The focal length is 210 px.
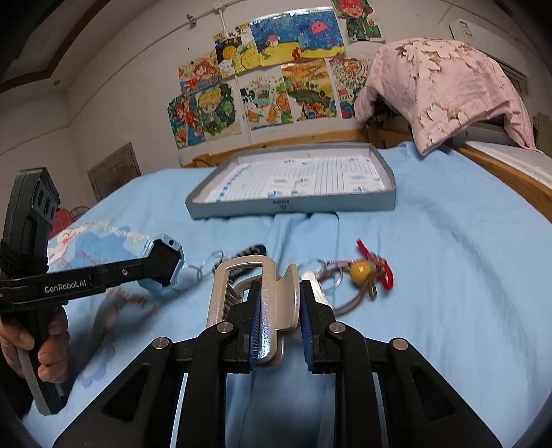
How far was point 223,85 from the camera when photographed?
102.7 cm

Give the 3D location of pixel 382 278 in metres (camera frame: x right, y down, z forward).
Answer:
(0.081, 0.036, 0.147)

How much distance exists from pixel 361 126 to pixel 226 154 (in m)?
0.821

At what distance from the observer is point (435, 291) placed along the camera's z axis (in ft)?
0.390

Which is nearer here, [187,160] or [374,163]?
[374,163]

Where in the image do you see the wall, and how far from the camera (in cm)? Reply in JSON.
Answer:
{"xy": [262, 135], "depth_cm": 116.2}

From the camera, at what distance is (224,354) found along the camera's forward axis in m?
0.067

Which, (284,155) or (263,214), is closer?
(263,214)

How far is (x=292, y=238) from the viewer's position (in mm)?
253

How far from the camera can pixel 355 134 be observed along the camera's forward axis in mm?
1020

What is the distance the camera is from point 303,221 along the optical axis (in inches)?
11.27

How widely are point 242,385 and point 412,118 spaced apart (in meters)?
0.521

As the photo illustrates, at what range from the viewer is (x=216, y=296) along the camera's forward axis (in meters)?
0.111

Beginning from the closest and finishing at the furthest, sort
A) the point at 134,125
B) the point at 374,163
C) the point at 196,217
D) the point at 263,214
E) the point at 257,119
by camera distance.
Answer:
the point at 263,214
the point at 196,217
the point at 374,163
the point at 257,119
the point at 134,125

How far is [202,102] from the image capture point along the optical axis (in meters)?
1.097

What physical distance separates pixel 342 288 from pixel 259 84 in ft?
4.059

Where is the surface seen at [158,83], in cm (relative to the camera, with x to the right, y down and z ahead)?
(-83.9, -105.3, 104.4)

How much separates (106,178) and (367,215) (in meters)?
2.287
